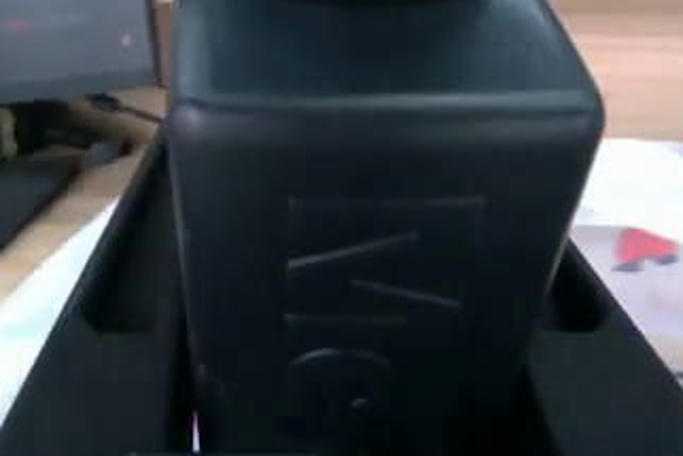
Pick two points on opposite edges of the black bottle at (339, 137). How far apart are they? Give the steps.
Physical size ≈ 3.5 cm
Endpoints: (168, 135), (596, 142)
Size in the image = √((596 − 168)² + (142 − 135)²) = 428 px
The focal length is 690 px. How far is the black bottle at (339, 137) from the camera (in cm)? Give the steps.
Distance = focal length × physical size / size in the image = 690 × 3.5 / 428 = 5.6 cm
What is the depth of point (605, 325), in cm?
8.2
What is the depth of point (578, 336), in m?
0.08
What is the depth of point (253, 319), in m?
0.07
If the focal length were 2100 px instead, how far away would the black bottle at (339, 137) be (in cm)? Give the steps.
Distance = focal length × physical size / size in the image = 2100 × 3.5 / 428 = 17.2 cm
